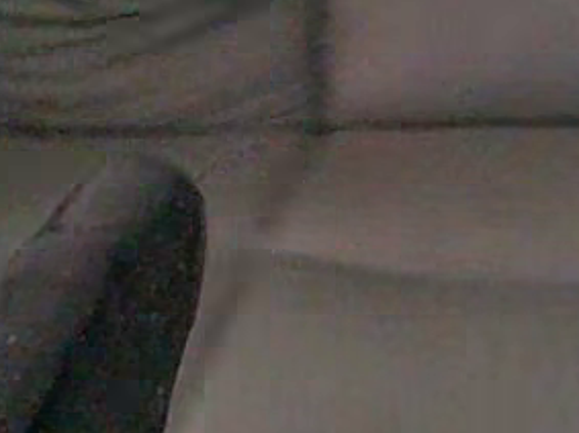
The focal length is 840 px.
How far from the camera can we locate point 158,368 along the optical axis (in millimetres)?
88

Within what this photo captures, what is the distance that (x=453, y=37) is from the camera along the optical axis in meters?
0.97

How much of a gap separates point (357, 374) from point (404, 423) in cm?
5.6

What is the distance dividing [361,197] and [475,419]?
0.32m

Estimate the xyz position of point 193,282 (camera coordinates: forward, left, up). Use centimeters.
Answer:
(10.4, 1.1, -0.8)

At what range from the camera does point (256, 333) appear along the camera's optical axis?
70.3cm

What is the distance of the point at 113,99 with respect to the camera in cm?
106.2

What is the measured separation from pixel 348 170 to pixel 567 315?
0.32 meters

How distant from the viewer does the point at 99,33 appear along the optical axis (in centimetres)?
105.0

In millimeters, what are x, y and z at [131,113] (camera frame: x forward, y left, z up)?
(1061, 192, 129)

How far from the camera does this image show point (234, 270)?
30.97 inches

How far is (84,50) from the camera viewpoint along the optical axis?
41.65 inches

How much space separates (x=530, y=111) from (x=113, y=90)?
0.51 m

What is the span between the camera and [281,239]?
825 mm

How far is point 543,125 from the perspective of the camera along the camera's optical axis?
94.9 cm

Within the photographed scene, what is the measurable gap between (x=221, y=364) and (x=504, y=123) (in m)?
0.47

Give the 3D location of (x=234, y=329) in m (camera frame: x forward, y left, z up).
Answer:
(0.709, 0.043, -0.092)
